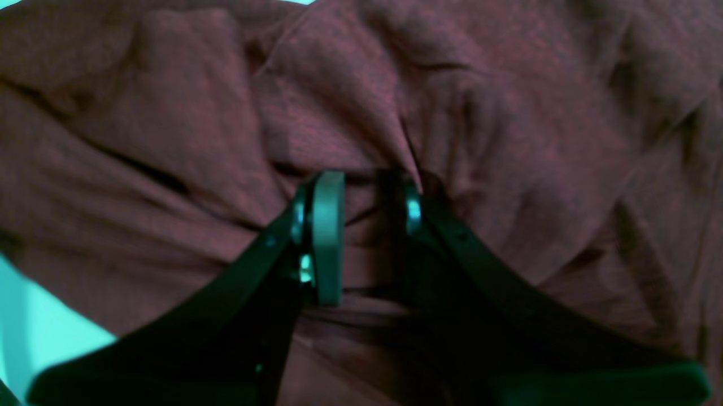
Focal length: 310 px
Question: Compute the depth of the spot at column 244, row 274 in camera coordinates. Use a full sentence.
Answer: Relative to the camera, the spot at column 244, row 274 sits at a depth of 2.8 inches.

